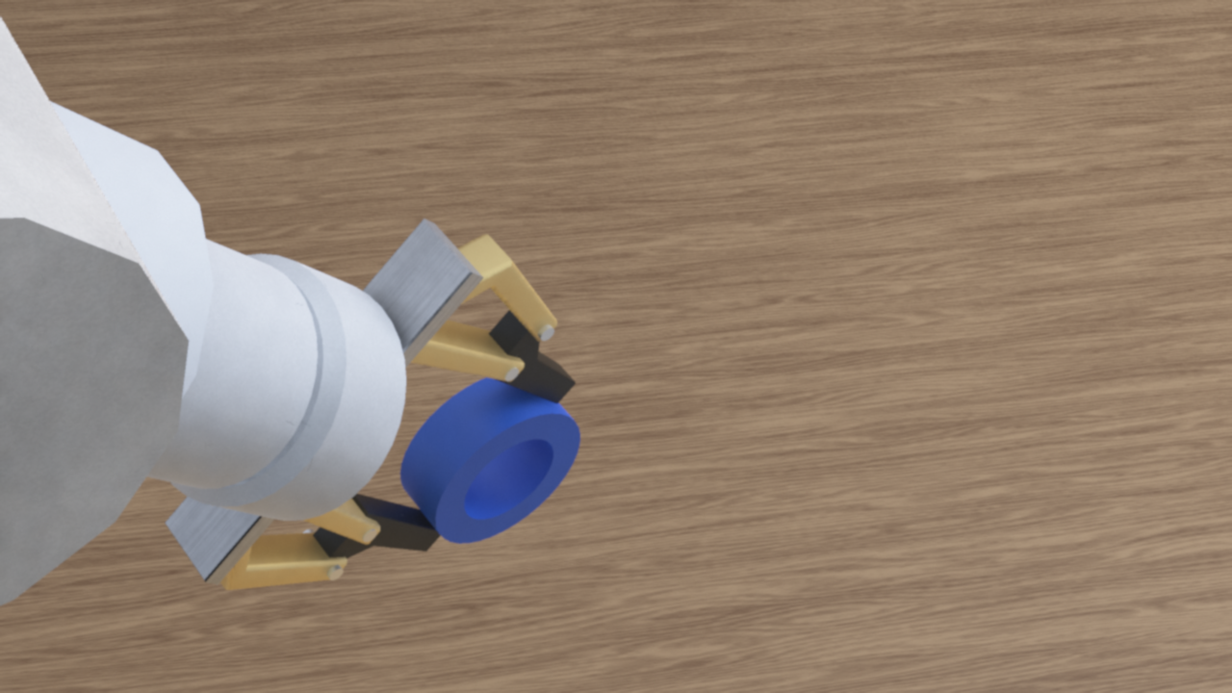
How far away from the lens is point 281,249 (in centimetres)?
189.6

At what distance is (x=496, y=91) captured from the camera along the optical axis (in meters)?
2.070

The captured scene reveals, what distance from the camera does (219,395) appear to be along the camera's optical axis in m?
0.379

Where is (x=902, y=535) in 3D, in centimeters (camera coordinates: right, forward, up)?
(28.1, 172.7, -18.6)

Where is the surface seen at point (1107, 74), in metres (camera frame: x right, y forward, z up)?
(0.605, 2.166, 0.335)

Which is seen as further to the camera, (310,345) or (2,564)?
(310,345)

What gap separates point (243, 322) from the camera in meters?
0.384

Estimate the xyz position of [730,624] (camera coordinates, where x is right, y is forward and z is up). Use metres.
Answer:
(0.107, 1.652, -0.261)

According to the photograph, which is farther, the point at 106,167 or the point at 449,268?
the point at 449,268

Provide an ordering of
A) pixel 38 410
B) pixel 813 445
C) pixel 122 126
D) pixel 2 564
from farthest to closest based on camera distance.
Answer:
pixel 122 126 → pixel 813 445 → pixel 2 564 → pixel 38 410

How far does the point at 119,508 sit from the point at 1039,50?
1.998 meters

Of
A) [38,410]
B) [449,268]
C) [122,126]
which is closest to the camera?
[38,410]

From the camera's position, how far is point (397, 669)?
5.244 ft

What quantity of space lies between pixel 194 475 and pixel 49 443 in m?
0.096

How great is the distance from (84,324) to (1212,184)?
1950 millimetres

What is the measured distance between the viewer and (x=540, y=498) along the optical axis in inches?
21.21

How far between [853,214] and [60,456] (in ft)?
5.677

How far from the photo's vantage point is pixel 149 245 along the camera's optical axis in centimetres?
34.0

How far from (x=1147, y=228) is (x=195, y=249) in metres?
1.798

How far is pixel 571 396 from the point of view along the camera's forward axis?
180.3 cm

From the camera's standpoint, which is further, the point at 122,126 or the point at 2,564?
the point at 122,126

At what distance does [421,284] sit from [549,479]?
11.3cm

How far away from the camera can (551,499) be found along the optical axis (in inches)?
67.87
